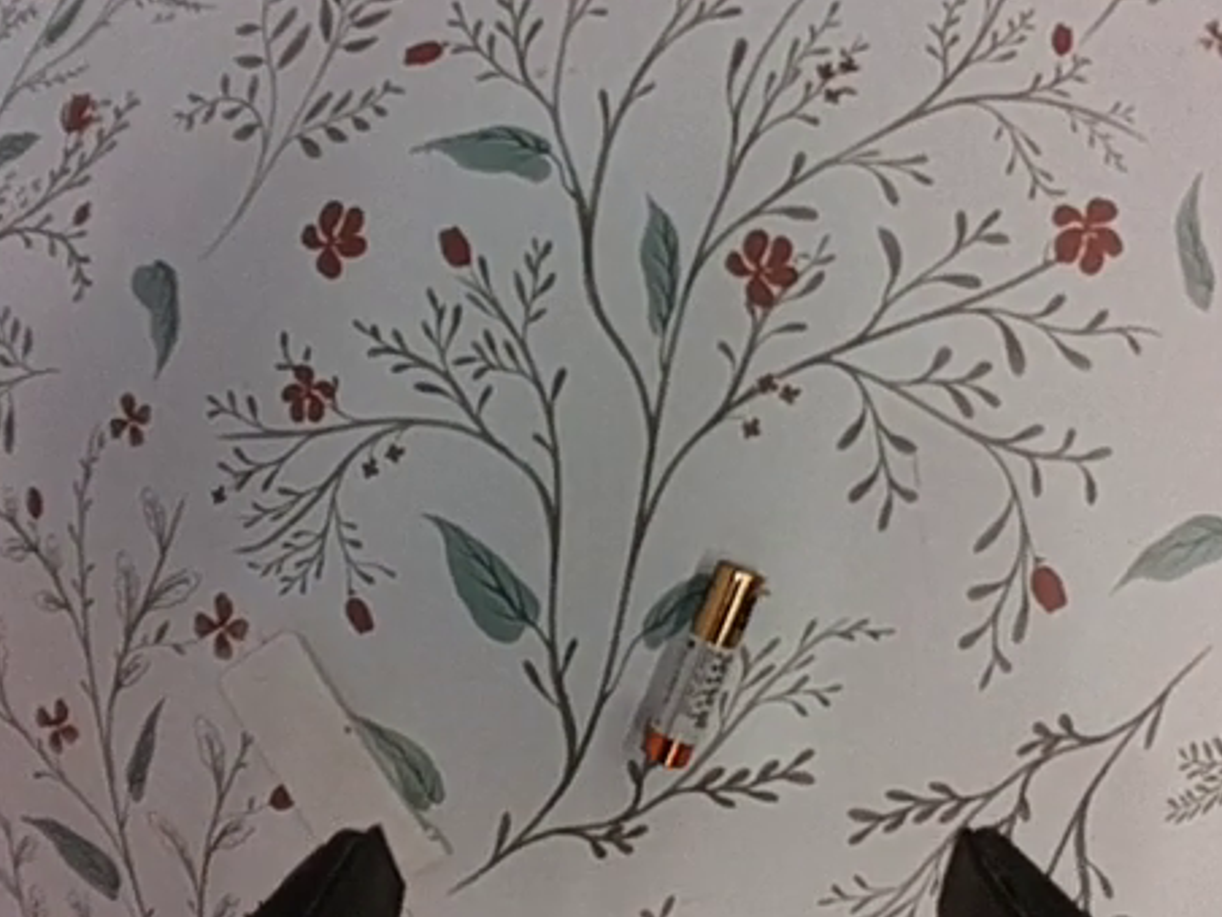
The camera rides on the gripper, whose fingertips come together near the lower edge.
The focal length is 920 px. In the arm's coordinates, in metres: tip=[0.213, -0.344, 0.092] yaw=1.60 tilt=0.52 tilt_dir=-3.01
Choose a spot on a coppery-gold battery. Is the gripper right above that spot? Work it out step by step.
Coppery-gold battery: pixel (682, 707)
Where the gripper would land: (692, 711)
Error right in the picture ≈ -0.002 m
Error up in the picture ≈ 0.001 m
Picture right, in the arm's axes = (cos(yaw), sin(yaw)) = (cos(1.60), sin(1.60)) = (-0.029, 1.000)
Picture up, in the arm's axes = (-sin(yaw), cos(yaw)) = (-1.000, -0.029)
Move = error right · picture right + error up · picture up = -0.002 · (-0.029, 1.000) + 0.001 · (-1.000, -0.029) = (-0.001, -0.002) m
Goal = tip + move = (0.213, -0.344) + (-0.001, -0.002) = (0.212, -0.346) m
Length of the move = √((-0.001)² + (-0.002)²) = 0.002 m
Lined up (within 0.02 m)? 0.002 < 0.02, so yes
